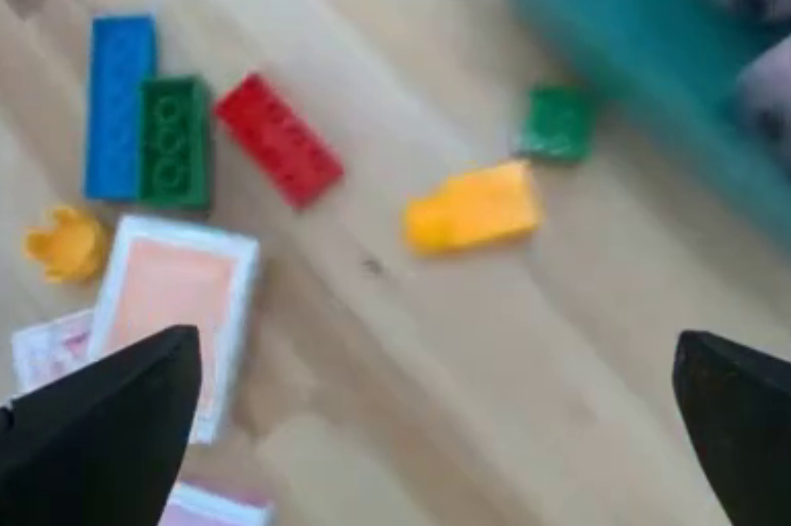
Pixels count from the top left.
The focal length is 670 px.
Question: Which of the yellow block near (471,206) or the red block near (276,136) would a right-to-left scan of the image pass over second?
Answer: the red block

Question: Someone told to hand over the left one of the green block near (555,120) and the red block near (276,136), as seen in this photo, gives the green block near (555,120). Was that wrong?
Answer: yes

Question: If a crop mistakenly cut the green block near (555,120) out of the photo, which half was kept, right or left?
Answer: left

